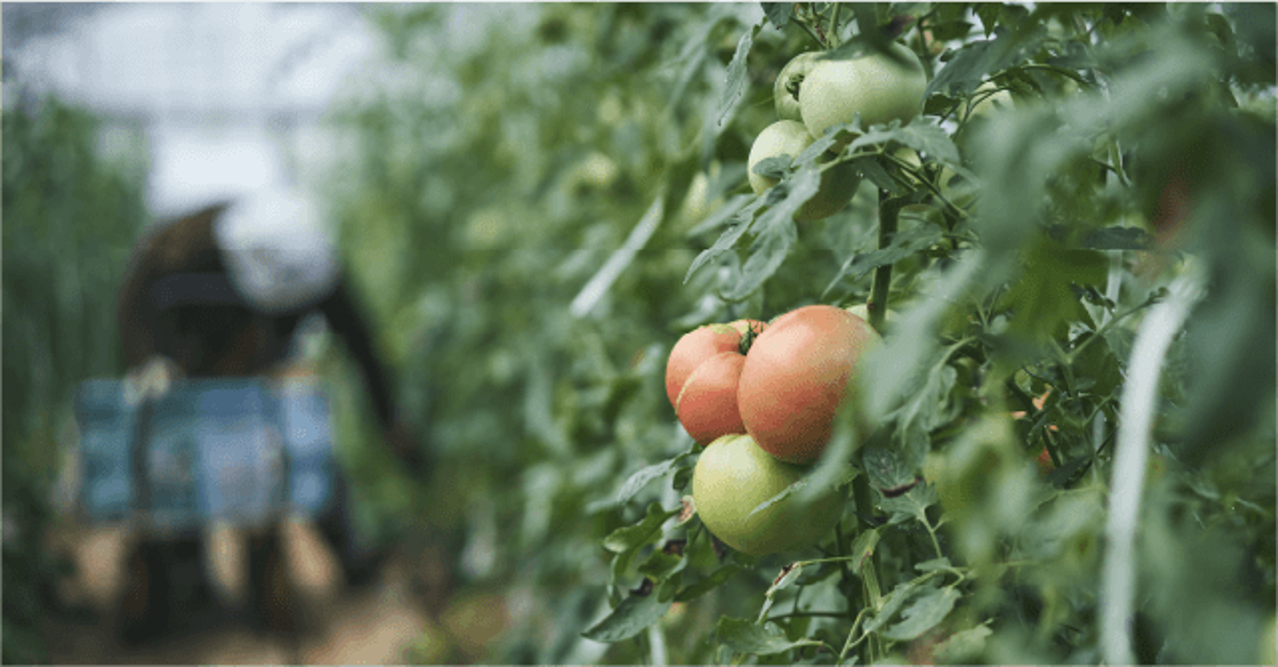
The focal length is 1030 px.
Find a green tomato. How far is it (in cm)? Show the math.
Position in the image: (749, 488)
Opposite edges: (697, 468), (823, 534)
Apparent span = √((823 - 697)² + (534 - 468)²) = 142 px
Physical span ≈ 7.5 cm
Depth = focal length · physical span / apparent span = 1030 · 7.5 / 142 = 54.4 cm
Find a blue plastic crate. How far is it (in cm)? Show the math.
Position in the image: (206, 452)
Opposite edges: (82, 454), (332, 450)
Apparent span = √((332 - 82)² + (454 - 450)²) = 250 px
Physical span ≈ 48.2 cm
Depth = focal length · physical span / apparent span = 1030 · 48.2 / 250 = 198.6 cm
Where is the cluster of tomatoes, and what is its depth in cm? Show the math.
Position in the image: (765, 418)
Opposite edges: (739, 550), (785, 314)
Apparent span = √((785 - 739)² + (550 - 314)²) = 240 px
Physical span ≈ 12.6 cm
Depth = focal length · physical span / apparent span = 1030 · 12.6 / 240 = 54.1 cm
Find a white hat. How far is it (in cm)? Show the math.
Position in the image: (276, 250)
Opposite edges: (240, 200), (314, 304)
Apparent span = √((314 - 240)² + (304 - 200)²) = 128 px
Physical span ≈ 26.0 cm
Depth = focal length · physical span / apparent span = 1030 · 26.0 / 128 = 209.2 cm
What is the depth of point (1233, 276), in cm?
37.8
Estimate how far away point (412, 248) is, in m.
2.049
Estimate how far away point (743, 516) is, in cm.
54.1
